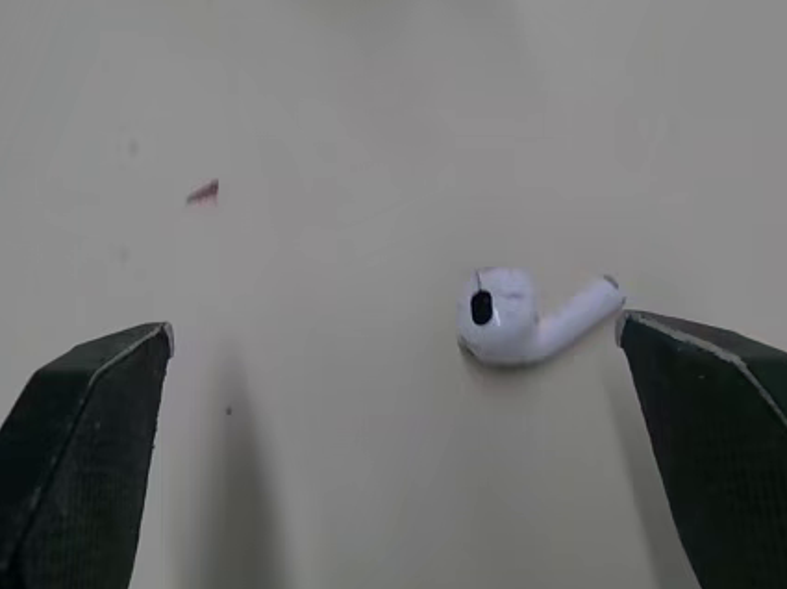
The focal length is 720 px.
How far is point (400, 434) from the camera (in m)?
0.13
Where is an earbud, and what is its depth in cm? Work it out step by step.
Pixel: (523, 321)
Endpoints: (458, 313), (595, 326)
Apparent size = √((595 - 458)² + (326 - 313)²) = 138 px
Real size ≈ 2.4 cm
Depth = focal length · real size / apparent size = 720 · 2.4 / 138 = 12.5 cm
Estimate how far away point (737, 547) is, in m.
0.07
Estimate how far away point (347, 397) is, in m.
0.13
